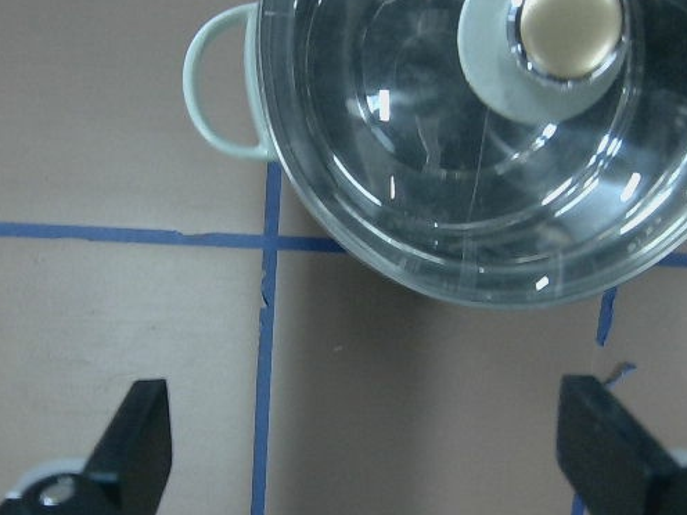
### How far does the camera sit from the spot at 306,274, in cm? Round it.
The camera sees the spot at 306,274 at a depth of 45 cm.

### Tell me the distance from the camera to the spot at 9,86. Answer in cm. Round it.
Judging by eye, the spot at 9,86 is 41 cm from the camera.

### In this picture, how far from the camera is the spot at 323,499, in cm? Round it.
The depth at the spot at 323,499 is 49 cm.

